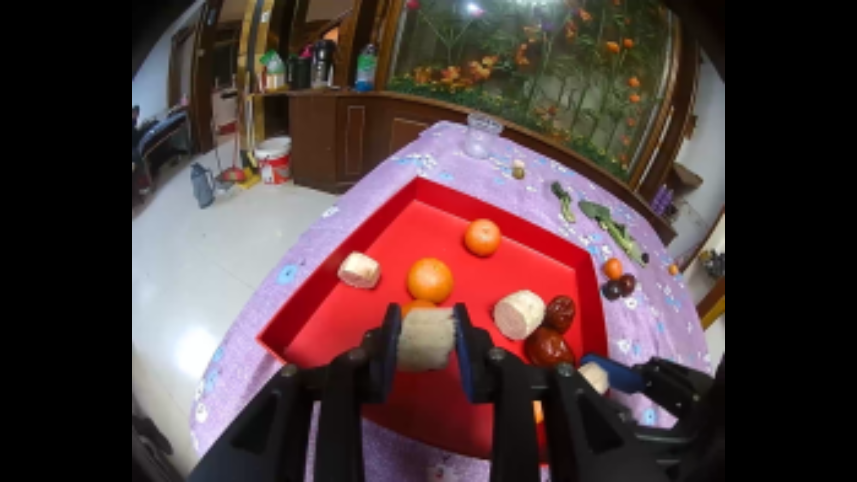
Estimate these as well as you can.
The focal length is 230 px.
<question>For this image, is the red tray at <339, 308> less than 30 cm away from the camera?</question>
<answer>Yes.</answer>
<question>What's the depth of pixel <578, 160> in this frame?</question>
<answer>~109.0 cm.</answer>
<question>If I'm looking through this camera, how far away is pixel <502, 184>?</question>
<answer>~37.9 cm.</answer>
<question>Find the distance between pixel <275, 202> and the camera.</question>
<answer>~134.0 cm.</answer>
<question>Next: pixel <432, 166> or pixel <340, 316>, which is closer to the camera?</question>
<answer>Pixel <340, 316>.</answer>
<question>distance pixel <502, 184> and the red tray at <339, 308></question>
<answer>~33.7 cm.</answer>
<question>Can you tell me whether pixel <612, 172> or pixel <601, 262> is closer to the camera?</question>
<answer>Pixel <601, 262>.</answer>
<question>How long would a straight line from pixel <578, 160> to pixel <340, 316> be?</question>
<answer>~148.4 cm.</answer>
